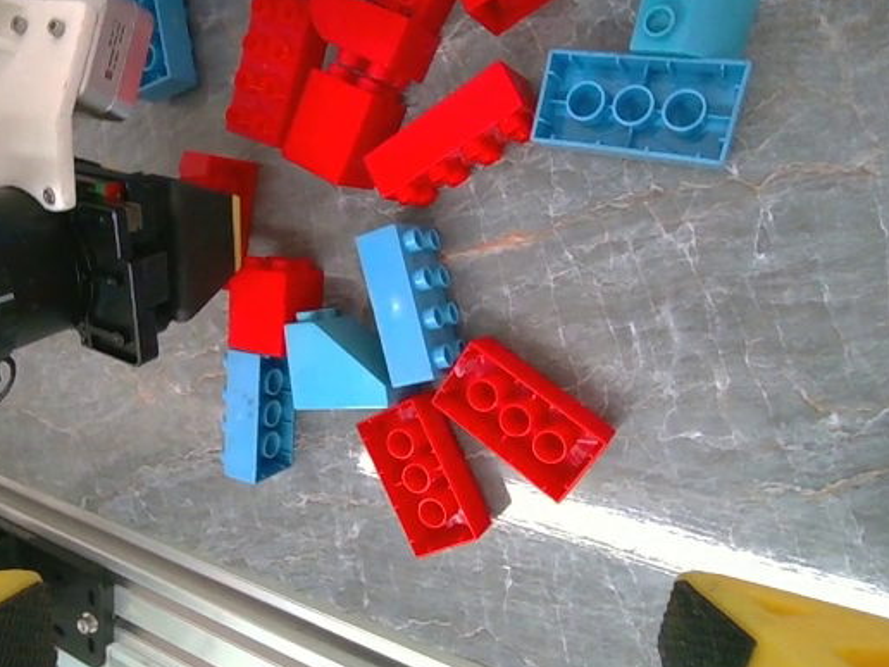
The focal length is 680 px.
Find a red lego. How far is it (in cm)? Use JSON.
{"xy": [493, 395], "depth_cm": 27.1}
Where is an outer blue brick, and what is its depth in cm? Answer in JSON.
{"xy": [605, 104], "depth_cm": 23.0}
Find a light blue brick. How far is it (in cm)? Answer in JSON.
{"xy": [261, 417], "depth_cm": 31.9}
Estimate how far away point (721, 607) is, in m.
0.079
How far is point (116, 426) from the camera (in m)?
0.414
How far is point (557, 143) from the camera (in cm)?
23.8
